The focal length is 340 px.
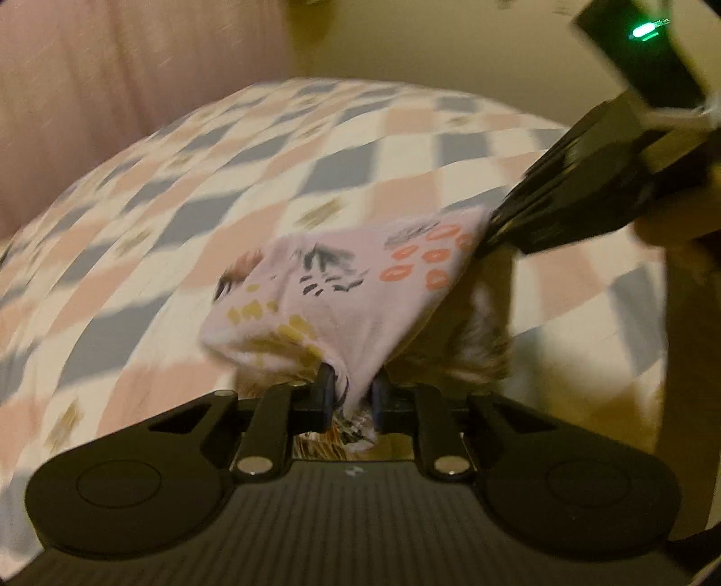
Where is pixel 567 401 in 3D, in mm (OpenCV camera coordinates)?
(207, 112, 259)

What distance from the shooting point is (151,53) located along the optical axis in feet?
3.89

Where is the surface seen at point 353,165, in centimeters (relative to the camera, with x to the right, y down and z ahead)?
(0.2, -22.4, 59.5)

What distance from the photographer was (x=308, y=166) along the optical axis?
610 mm

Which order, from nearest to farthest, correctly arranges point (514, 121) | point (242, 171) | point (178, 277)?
point (178, 277)
point (242, 171)
point (514, 121)

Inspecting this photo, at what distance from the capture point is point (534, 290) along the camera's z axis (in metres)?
0.35

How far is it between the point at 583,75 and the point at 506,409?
1.94 metres

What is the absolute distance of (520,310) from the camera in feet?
1.09

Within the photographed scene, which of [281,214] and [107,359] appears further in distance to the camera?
[281,214]

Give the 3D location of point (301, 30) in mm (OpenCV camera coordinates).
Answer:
(-367, -1822, 1853)

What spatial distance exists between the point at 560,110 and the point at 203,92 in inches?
79.32

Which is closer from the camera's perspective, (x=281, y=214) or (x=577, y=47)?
(x=281, y=214)

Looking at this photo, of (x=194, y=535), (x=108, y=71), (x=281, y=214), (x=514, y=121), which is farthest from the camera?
(x=108, y=71)

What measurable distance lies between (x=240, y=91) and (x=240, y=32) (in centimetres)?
84.0

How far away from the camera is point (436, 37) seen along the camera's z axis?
1.55 m

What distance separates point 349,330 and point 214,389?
24.9 cm

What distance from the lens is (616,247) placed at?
39.5 cm

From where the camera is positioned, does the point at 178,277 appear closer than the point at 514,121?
Yes

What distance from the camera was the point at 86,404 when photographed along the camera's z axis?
11.19 inches

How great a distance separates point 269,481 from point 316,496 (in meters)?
0.01

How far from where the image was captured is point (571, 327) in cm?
31.4

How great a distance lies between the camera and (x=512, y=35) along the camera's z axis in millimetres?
1269

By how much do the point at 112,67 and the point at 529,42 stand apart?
7.000 ft
